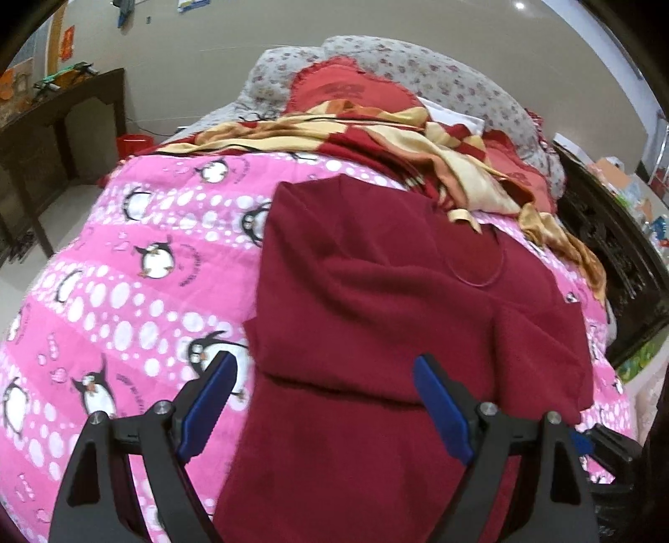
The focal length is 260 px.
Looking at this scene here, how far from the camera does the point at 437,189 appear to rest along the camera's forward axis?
28.9 centimetres

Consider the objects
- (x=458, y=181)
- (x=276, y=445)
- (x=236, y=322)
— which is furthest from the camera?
(x=458, y=181)

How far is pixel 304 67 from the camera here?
603 mm

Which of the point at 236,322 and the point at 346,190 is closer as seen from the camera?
the point at 236,322

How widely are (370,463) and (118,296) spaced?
0.786ft

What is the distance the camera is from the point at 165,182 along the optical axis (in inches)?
10.15

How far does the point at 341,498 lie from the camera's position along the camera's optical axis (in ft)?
0.413

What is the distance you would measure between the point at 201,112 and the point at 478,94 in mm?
1260

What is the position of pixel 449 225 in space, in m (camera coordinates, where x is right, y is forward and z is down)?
(0.142, 0.257, -0.068)

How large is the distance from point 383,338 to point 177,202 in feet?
0.833

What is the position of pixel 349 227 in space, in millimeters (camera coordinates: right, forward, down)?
(24, 233, -54)

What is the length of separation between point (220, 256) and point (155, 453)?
0.199 m

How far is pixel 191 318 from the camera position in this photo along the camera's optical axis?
18.7 cm

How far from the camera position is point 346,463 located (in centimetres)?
14.2

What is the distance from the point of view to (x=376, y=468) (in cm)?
14.2

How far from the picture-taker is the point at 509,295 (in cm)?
22.9

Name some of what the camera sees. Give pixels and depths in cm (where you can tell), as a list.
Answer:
- pink penguin quilt (125, 292): 17.3 cm
- red bucket (133, 143): 96.6 cm
- dark wooden table (64, 106)
- crumpled red-and-cream blanket (397, 137): 33.8 cm
